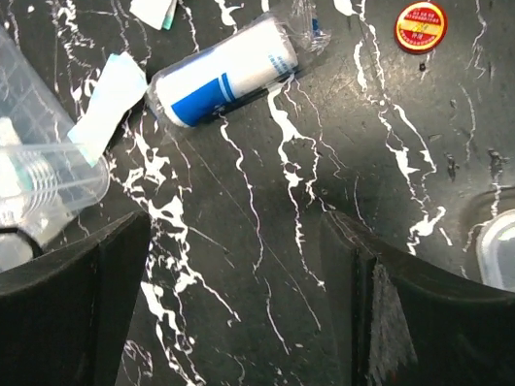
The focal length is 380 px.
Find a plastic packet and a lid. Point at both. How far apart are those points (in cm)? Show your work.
Plastic packet: pixel (280, 43), depth ≈ 20.2 cm
Lid: pixel (421, 28), depth ≈ 19.8 cm
Difference in the image plane ≈ 7.4 cm
Depth difference = 20.2 - 19.8 = 0.4 cm
Distance = sqrt(difference in the image plane^2 + depth difference^2) = sqrt(7.4^2 + 0.4^2) = 7.4 cm
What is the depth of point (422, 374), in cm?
6.7
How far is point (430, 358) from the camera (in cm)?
6.2
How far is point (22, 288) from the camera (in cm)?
7.1
